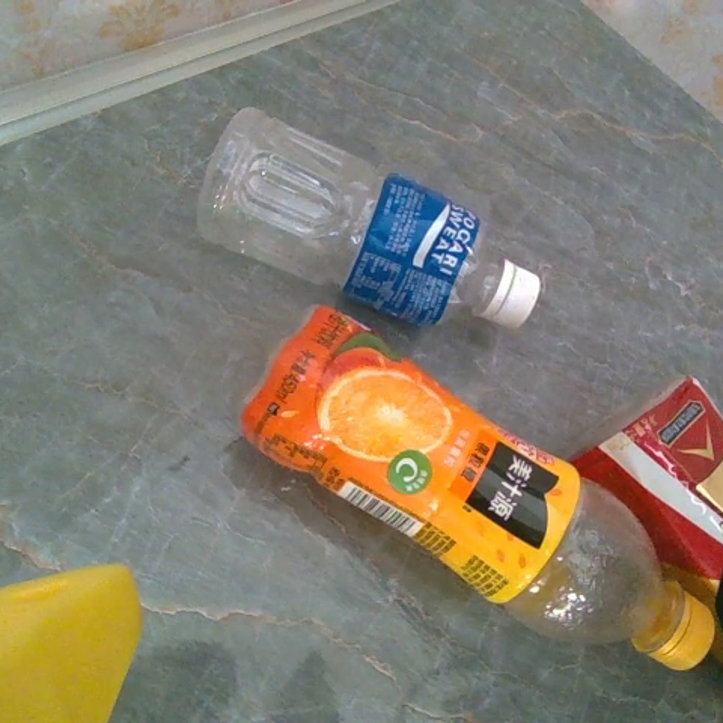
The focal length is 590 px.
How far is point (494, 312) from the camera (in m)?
0.29
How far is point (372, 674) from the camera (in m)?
0.23
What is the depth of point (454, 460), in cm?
21.6
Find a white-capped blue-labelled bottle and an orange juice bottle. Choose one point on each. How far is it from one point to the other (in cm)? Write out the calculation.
White-capped blue-labelled bottle: pixel (286, 199), depth ≈ 25.2 cm
Orange juice bottle: pixel (344, 413), depth ≈ 21.1 cm
Difference across the image ≈ 9.3 cm
Depth difference = 25.2 - 21.1 = 4.1 cm
Straight-line distance = √(difference across the image² + depth difference²) = √(9.3² + 4.1²) = 10.2 cm
